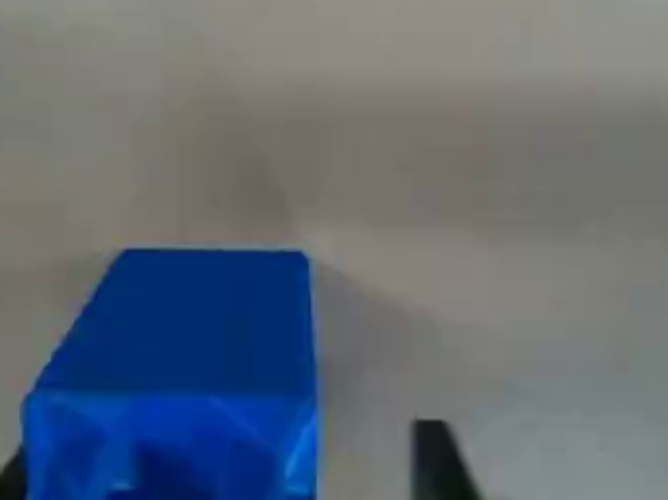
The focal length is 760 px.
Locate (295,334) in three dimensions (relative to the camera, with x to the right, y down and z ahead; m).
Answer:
(-0.007, 0.014, 0.128)

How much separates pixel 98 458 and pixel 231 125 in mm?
88

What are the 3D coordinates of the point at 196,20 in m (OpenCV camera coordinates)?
(-0.030, -0.049, 0.159)

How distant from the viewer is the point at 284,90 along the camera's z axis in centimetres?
16.5

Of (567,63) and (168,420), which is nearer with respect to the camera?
(168,420)

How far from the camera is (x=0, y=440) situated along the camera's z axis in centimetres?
18.9

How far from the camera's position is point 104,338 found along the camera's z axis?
0.385 feet

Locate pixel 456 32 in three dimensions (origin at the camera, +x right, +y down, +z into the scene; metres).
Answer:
(0.026, -0.047, 0.163)

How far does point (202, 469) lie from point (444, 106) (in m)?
0.100

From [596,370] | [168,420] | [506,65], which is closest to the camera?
[168,420]

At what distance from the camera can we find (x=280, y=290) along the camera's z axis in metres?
0.151

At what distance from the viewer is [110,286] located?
14.5cm

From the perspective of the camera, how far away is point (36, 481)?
9.9 cm

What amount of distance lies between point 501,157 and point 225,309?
7.4cm

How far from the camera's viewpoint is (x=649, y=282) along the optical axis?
18.3 centimetres

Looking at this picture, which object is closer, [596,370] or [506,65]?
[506,65]

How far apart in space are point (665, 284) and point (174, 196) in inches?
4.58

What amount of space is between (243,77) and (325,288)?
52 mm

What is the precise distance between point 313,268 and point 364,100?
0.133 ft

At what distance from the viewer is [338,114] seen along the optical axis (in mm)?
167

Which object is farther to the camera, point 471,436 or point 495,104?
point 471,436

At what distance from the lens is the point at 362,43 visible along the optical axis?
16.2 cm

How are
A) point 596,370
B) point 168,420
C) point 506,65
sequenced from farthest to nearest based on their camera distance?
point 596,370 → point 506,65 → point 168,420
